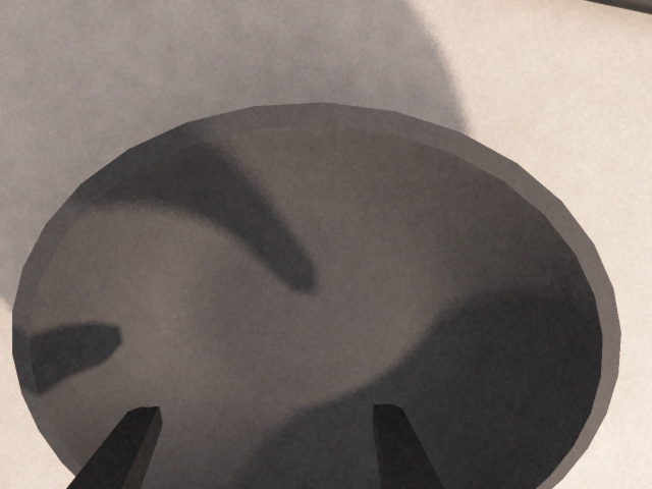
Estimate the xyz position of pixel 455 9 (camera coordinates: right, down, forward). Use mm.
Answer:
(23, -42, 82)

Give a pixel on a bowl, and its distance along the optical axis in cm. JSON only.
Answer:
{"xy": [318, 306], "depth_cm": 10.6}

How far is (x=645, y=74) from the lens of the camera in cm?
8.7

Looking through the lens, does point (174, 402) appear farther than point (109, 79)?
Yes

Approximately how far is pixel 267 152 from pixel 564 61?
58 millimetres

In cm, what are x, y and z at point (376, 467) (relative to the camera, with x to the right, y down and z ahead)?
(1.3, 5.7, 11.8)

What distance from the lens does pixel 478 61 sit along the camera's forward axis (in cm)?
8.6

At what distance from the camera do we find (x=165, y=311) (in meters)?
0.104

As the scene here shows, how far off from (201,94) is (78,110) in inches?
0.97

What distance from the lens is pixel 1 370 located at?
0.398 ft

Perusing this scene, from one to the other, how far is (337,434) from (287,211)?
63mm

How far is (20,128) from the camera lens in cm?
9.3

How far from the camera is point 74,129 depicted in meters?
0.093

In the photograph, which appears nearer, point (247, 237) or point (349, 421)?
point (247, 237)

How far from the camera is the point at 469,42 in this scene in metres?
0.085

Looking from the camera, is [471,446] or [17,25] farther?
[471,446]

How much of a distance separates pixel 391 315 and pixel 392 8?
0.209ft

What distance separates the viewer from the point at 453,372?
0.111 meters
